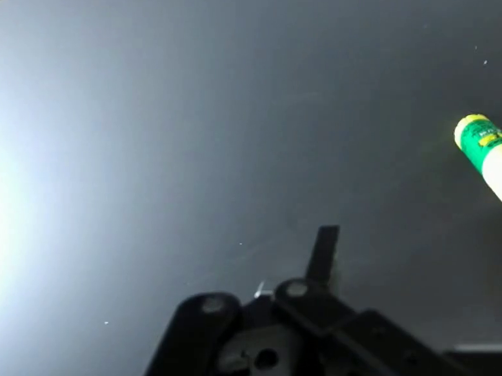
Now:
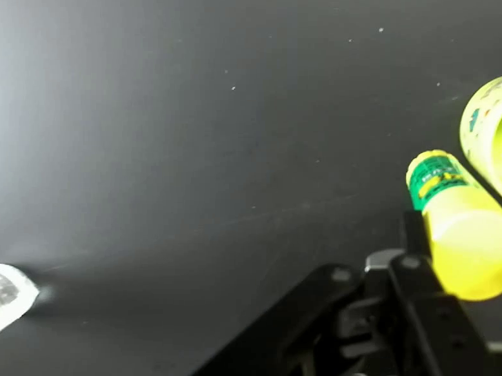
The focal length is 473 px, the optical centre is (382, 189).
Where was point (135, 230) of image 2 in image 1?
[408, 220]
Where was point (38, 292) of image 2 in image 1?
hidden
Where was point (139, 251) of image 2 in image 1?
[414, 239]
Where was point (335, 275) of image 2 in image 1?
on the gripper
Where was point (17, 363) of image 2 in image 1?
hidden
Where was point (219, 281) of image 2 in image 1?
[493, 249]
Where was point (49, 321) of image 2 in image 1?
hidden
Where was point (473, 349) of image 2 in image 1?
on the gripper
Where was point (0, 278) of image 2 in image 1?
hidden
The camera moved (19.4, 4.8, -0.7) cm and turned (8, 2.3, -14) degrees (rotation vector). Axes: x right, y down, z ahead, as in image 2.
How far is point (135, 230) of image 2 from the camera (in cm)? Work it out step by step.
In image 1: (408, 220)
Lens distortion: small
Without the rotation = (408, 220) rotated by (-8, -2.3, 14) degrees = (373, 290)
Shift in x = 373 - 135 = 238 px
Pixels from centre = 373 - 382 = -9 px
Depth = (focal length · move right - pixels from centre · move ahead) / shift = (473 · 19.4 - (-9) · (-0.7)) / 238 = (9176.2 - 6.3) / 238 = 9169.9 / 238 = 38.5 cm
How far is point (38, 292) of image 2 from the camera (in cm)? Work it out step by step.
In image 1: hidden, so can't triangulate
Depth by eye ≈ 39.4 cm
